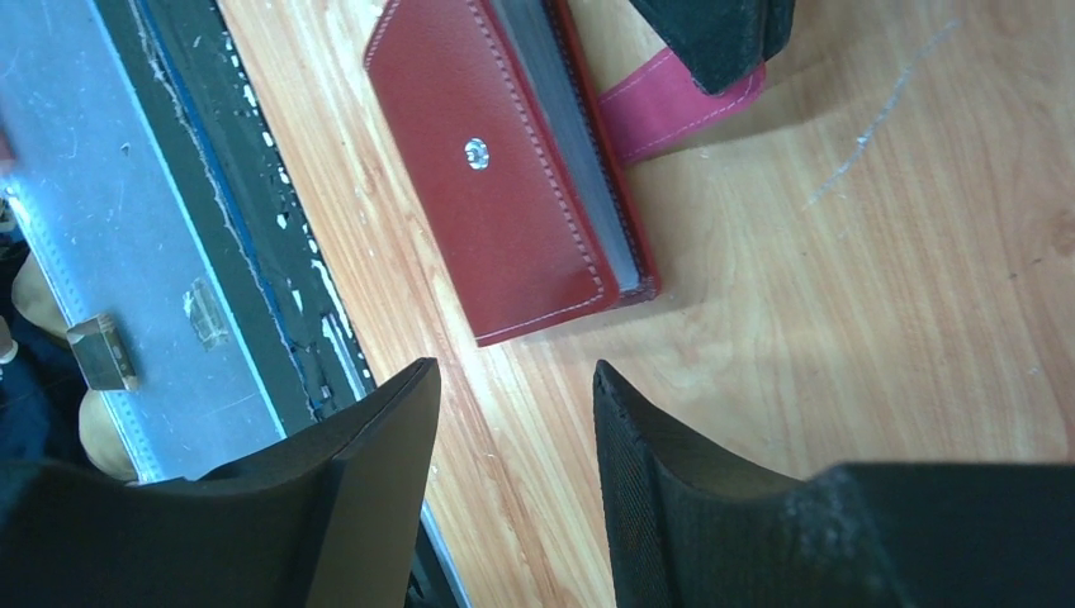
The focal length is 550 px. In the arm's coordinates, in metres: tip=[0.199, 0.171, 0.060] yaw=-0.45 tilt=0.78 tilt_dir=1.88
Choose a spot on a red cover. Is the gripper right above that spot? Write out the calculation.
Red cover: pixel (516, 241)
Where the gripper would land: (596, 320)
Offset right in the image ≈ -0.010 m
Offset up in the image ≈ 0.032 m
Image right, in the arm's axes = (cos(yaw), sin(yaw)) = (cos(-0.45), sin(-0.45)) = (0.900, -0.435)
Image up, in the arm's axes = (-sin(yaw), cos(yaw)) = (0.435, 0.900)
Move = offset right × image right + offset up × image up = -0.010 × (0.900, -0.435) + 0.032 × (0.435, 0.900) = (0.005, 0.033) m
New position = tip + move = (0.199, 0.171) + (0.005, 0.033) = (0.204, 0.204) m
Length of the move = √(0.005² + 0.033²) = 0.033 m
Lined up (within 0.02 m)? 0.033 ≥ 0.02, so no
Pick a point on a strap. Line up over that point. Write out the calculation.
Strap: pixel (654, 107)
Where the gripper would land: (596, 320)
Offset right in the image ≈ 0.020 m
Offset up in the image ≈ 0.069 m
Image right, in the arm's axes = (cos(yaw), sin(yaw)) = (cos(-0.45), sin(-0.45)) = (0.900, -0.435)
Image up, in the arm's axes = (-sin(yaw), cos(yaw)) = (0.435, 0.900)
Move = offset right × image right + offset up × image up = 0.020 × (0.900, -0.435) + 0.069 × (0.435, 0.900) = (0.048, 0.053) m
New position = tip + move = (0.199, 0.171) + (0.048, 0.053) = (0.247, 0.224) m
Length of the move = √(0.048² + 0.053²) = 0.072 m
Lined up before moving (within 0.02 m)? 0.072 ≥ 0.02, so no
